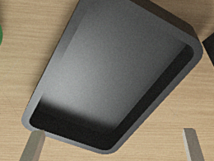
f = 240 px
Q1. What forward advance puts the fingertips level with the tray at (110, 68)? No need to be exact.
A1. approximately 5 cm

